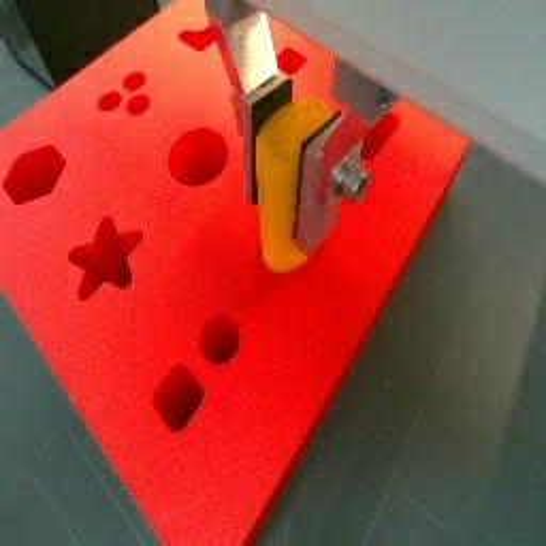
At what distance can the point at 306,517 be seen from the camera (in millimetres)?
162

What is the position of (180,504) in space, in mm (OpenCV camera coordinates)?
(-32, 64, 123)

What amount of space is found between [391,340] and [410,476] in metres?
0.056

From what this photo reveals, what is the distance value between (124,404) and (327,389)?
0.084 m

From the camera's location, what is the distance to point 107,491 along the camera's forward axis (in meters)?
0.171

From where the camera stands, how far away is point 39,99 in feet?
0.993

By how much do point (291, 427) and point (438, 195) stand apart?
0.120 m

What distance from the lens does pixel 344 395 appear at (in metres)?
0.185

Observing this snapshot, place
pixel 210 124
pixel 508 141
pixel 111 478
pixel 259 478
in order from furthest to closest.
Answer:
pixel 210 124, pixel 111 478, pixel 259 478, pixel 508 141

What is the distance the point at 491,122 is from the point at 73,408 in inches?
8.40

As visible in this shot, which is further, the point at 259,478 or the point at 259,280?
the point at 259,280

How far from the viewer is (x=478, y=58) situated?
0.204 feet

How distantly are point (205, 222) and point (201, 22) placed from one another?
5.66 inches

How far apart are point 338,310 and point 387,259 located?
33 millimetres

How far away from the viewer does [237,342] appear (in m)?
0.156

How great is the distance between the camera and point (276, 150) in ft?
0.411

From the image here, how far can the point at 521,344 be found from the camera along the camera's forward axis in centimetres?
19.3

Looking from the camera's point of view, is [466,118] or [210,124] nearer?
[466,118]

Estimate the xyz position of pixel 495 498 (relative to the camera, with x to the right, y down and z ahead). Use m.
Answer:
(0.113, 0.082, 0.163)

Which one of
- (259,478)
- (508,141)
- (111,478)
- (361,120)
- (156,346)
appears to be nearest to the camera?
(508,141)

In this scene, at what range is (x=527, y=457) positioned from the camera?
16.9 cm

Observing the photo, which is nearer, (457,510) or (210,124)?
(457,510)

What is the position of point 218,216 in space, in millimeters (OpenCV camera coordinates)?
(-25, -23, 174)
